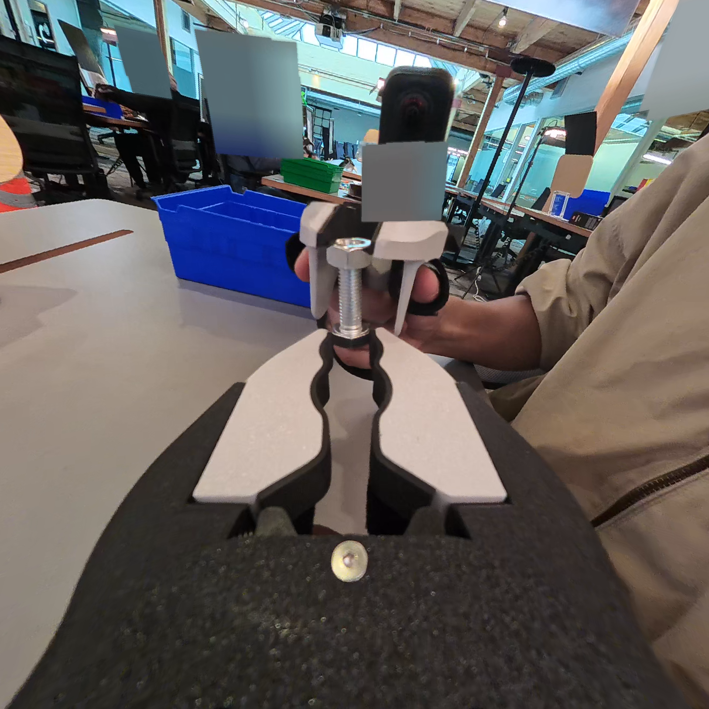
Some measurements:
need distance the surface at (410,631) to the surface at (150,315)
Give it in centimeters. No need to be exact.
~39 centimeters.
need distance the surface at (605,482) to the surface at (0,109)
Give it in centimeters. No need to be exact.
~315 centimeters.
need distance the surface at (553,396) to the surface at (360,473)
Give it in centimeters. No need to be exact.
~21 centimeters.
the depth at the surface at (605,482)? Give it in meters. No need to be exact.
~0.25 meters.
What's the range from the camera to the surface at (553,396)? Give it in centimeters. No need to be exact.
~29 centimeters.
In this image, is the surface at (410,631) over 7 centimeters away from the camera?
No.
